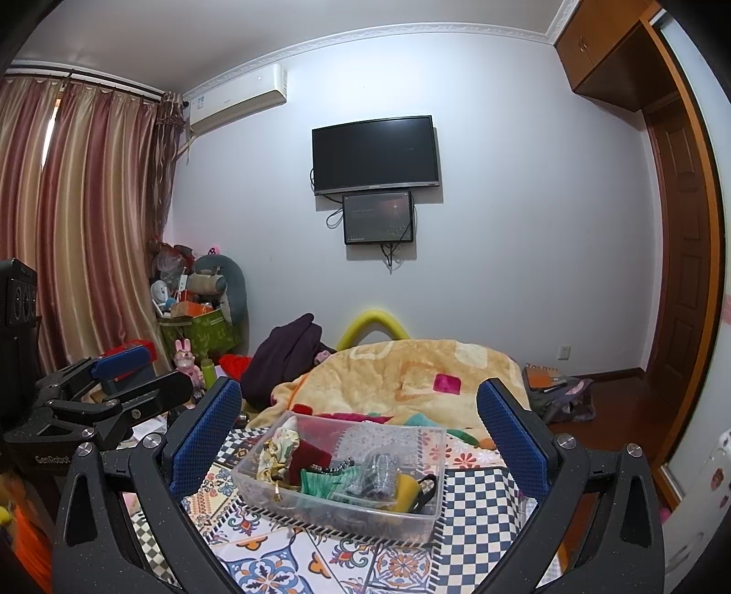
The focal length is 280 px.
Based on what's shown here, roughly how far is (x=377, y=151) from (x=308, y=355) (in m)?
1.17

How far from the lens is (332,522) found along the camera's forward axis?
0.872 feet

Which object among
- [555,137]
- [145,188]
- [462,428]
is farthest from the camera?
[145,188]

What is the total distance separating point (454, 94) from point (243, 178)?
1.52 metres

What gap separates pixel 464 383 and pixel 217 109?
7.473ft

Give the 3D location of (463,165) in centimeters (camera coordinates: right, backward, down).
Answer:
(61.1, -141.7, -79.9)

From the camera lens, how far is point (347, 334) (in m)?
1.76

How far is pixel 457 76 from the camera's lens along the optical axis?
1.27 meters

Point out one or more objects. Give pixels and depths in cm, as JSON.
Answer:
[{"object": "bag", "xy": [557, 392], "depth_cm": 116.0}, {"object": "green basket", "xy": [201, 333], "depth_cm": 154.4}]

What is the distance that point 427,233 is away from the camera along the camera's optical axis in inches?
61.36

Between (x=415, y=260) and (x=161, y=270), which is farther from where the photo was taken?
(x=161, y=270)

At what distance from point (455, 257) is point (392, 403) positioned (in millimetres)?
1059

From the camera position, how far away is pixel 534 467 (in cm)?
7.0

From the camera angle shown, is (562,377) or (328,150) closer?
(562,377)

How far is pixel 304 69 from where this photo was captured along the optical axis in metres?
1.47

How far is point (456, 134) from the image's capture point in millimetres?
1380

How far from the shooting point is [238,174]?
1.74 meters

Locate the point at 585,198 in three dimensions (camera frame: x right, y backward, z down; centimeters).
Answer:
(143.0, -124.8, -65.7)
